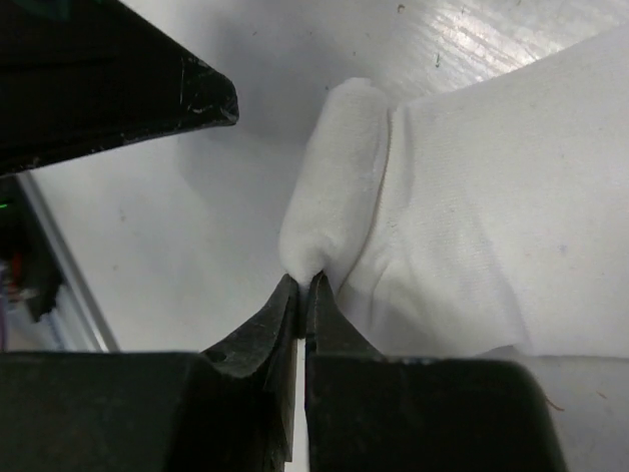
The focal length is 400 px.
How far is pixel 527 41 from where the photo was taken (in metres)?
0.117

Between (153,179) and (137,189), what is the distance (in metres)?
0.022

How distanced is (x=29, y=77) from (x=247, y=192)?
10.8 cm

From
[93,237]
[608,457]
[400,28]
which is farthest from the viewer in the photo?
[93,237]

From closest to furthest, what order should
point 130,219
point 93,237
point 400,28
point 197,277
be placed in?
point 400,28 < point 197,277 < point 130,219 < point 93,237

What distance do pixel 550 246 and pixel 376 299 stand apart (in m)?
0.064

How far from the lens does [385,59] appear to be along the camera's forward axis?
146mm

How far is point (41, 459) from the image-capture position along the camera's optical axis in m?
0.030

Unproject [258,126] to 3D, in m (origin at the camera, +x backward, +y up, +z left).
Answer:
(-0.190, 0.053, 0.027)

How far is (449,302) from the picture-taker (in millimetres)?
135

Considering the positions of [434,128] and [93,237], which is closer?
[434,128]

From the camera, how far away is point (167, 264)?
0.249 m

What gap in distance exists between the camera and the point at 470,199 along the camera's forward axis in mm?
130

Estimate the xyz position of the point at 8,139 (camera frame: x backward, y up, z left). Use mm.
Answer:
(-101, 25, 78)

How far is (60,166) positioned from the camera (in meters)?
0.345

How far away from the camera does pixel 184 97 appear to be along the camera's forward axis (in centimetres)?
11.7

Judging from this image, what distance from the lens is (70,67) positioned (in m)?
0.102

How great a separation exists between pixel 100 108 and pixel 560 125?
0.430ft

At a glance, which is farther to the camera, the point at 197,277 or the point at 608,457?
the point at 197,277

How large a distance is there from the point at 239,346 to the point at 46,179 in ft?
1.245

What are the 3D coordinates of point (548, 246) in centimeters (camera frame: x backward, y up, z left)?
(-11.7, -0.3, -7.1)

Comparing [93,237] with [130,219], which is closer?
[130,219]

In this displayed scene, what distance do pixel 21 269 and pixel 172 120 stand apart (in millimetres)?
375
